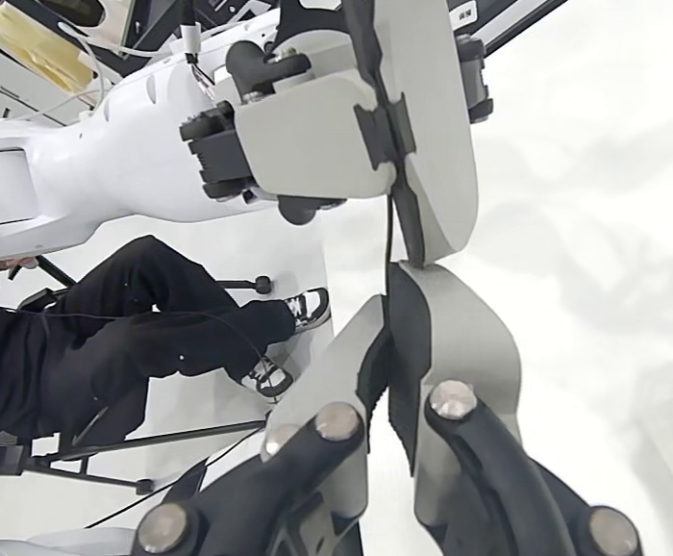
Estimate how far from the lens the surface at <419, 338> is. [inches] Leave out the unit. 4
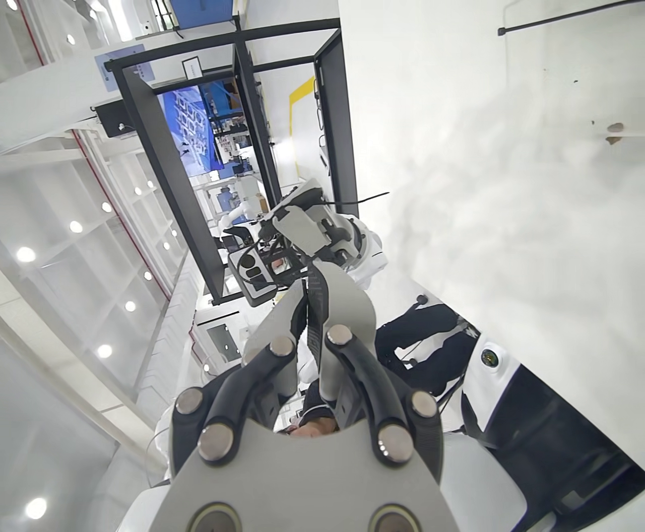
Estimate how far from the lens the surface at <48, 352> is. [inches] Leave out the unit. 90
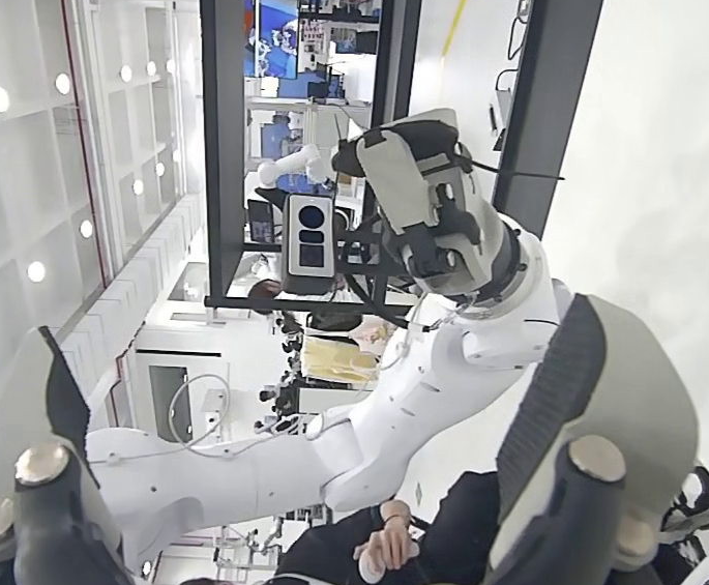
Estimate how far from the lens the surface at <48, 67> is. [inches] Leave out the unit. 149
